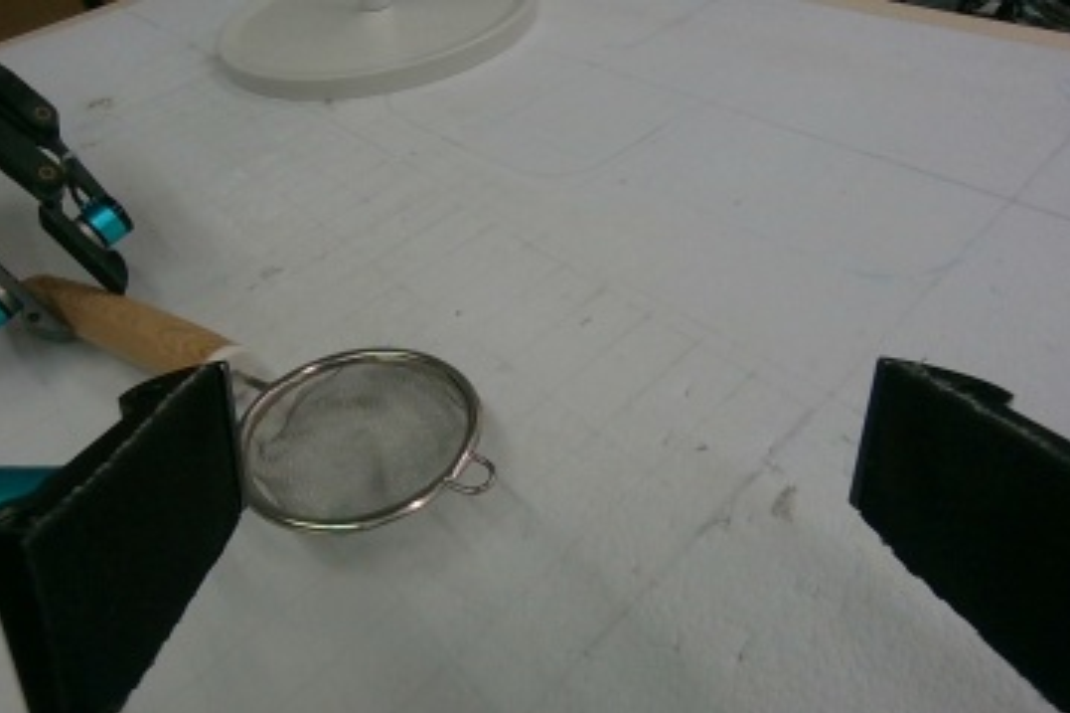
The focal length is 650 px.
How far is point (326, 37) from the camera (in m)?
0.397
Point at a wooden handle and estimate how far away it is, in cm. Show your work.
Location: (132, 329)
Edges: (113, 352), (133, 303)
Apparent size = √((133 - 113)² + (352 - 303)²) = 53 px
Real size ≈ 1.8 cm
Distance from the camera = focal length × real size / apparent size = 650 × 1.8 / 53 = 22.1 cm
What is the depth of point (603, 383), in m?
0.196
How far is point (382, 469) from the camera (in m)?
0.185
